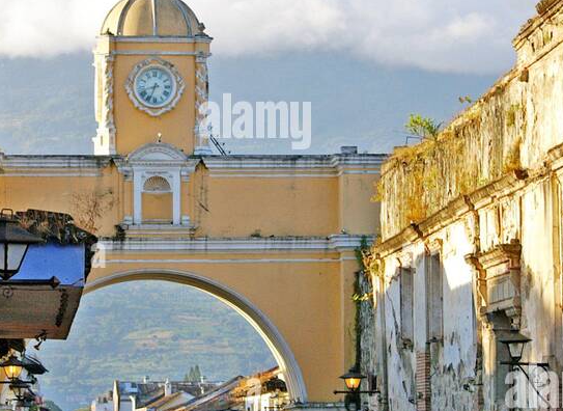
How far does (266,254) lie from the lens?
37.2 meters

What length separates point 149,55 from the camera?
41546mm

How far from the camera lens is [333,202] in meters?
37.5

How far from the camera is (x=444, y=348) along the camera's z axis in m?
27.3

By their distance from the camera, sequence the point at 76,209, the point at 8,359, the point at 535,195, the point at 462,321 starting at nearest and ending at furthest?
the point at 535,195, the point at 462,321, the point at 8,359, the point at 76,209

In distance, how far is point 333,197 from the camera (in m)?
37.5

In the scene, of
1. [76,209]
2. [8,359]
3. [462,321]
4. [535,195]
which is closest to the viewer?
[535,195]

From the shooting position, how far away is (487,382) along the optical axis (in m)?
24.3

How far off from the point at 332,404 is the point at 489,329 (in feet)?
41.1

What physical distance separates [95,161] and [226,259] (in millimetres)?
3016

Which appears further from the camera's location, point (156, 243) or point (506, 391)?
point (156, 243)

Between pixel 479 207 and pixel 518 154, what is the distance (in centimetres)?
192

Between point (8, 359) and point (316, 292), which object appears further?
point (316, 292)

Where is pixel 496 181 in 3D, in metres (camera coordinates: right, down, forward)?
(2.47, -0.28, 23.41)

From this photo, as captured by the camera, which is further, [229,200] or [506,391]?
[229,200]

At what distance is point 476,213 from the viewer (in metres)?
25.1

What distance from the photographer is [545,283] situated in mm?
21352

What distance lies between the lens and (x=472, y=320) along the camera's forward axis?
83.0 ft

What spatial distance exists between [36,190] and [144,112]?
15.9 ft

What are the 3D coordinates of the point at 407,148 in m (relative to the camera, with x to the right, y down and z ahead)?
(1.96, -0.87, 31.42)

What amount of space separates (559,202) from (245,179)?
17098 mm

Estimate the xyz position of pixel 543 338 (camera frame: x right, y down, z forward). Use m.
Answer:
(2.78, 1.41, 21.58)

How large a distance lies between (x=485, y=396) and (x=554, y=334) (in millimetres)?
3541
